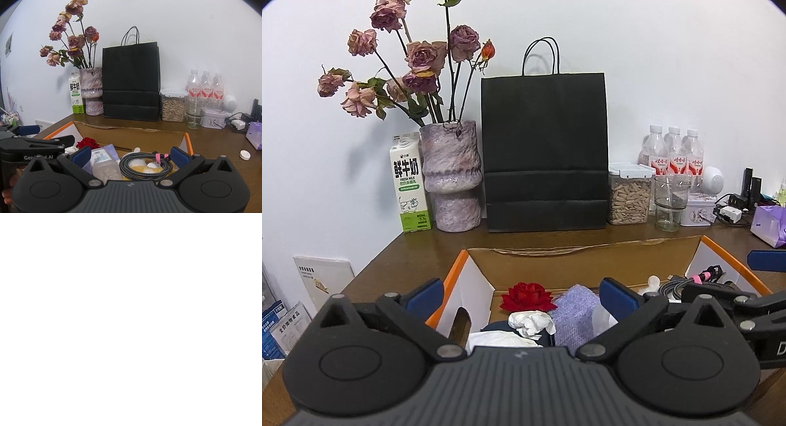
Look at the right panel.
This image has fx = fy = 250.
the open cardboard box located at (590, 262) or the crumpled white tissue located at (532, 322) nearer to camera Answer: The crumpled white tissue.
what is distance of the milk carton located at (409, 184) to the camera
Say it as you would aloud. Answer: Fifty-three centimetres.
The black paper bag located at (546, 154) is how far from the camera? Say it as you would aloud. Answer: Forty-eight centimetres.
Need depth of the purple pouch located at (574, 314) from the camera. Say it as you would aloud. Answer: Twenty-six centimetres.
